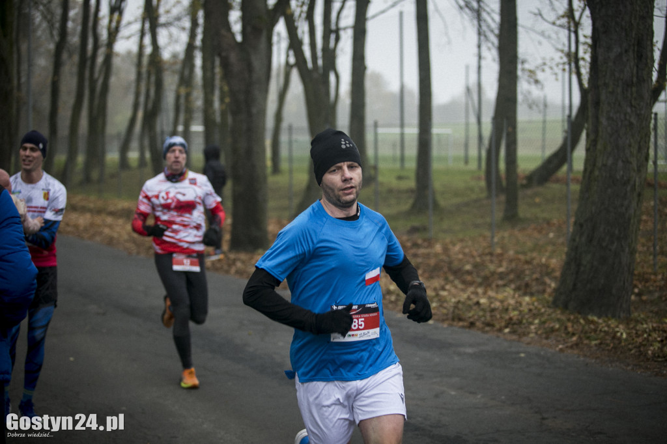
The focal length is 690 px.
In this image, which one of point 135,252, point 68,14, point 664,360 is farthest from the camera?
point 68,14

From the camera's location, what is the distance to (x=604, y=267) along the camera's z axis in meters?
8.50

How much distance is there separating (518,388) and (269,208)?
61.4 ft

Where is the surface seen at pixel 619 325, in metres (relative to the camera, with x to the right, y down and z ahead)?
(3.32, 1.21, 8.01)

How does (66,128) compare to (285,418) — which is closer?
(285,418)

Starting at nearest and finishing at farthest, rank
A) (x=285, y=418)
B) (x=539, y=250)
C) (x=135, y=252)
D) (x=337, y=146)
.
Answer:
(x=337, y=146) < (x=285, y=418) < (x=539, y=250) < (x=135, y=252)

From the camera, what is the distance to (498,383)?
6473 millimetres

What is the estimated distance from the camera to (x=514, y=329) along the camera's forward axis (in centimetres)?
855

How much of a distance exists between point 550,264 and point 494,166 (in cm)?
340

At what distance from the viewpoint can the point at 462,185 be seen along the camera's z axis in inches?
973

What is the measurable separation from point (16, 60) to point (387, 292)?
19.6m

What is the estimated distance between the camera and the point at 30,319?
5480 mm

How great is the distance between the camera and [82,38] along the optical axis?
28578 mm

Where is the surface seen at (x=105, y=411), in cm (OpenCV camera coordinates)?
(-188, 157, 569)

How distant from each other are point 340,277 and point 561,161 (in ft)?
57.7

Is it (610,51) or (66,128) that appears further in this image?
(66,128)

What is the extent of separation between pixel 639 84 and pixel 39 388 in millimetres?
7331

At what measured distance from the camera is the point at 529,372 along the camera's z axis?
6797mm

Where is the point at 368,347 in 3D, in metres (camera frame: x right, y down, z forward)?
(0.17, 0.62, 3.39)

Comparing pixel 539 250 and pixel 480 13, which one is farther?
pixel 480 13

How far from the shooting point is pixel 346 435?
10.8 feet

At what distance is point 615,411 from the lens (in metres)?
5.64

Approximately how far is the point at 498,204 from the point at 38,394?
1540 cm
